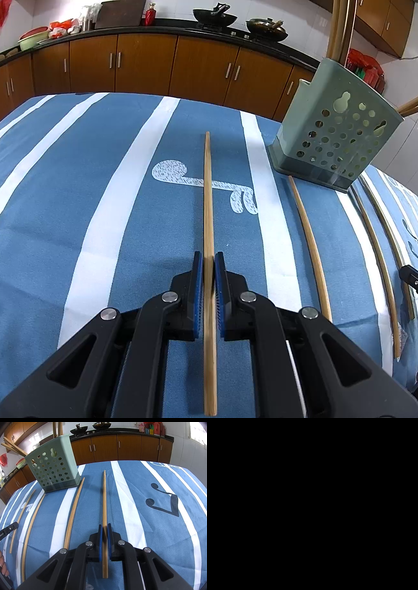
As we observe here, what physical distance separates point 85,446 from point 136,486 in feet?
3.971

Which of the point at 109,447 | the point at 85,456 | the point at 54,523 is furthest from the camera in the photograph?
the point at 85,456

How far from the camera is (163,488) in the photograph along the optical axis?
0.176m

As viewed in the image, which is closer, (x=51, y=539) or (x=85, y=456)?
(x=51, y=539)

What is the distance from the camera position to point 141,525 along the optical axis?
0.408 ft

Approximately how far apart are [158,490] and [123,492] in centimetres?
9.2

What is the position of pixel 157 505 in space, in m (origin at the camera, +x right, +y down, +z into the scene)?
(0.109, 0.000, 0.144)

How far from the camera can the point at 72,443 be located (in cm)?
91.3

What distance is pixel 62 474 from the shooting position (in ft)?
0.601

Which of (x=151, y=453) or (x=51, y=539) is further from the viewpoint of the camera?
(x=151, y=453)

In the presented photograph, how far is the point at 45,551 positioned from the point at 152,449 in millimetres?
1698

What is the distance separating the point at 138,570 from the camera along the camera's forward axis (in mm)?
42

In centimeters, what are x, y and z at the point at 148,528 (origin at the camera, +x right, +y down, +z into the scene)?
(7.3, 3.6, 11.8)

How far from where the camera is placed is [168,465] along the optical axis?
0.284 m

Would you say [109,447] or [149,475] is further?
[109,447]

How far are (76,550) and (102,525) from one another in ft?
0.230

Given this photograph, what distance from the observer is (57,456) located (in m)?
0.143

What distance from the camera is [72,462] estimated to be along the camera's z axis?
0.588 feet

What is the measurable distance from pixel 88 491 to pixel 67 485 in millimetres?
72

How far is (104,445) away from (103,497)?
3.991 ft

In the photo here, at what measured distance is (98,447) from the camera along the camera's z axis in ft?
3.388

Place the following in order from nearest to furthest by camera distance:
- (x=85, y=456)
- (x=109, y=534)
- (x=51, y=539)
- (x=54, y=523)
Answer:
(x=109, y=534)
(x=51, y=539)
(x=54, y=523)
(x=85, y=456)

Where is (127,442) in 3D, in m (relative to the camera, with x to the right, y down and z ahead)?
(0.370, -0.981, 0.971)
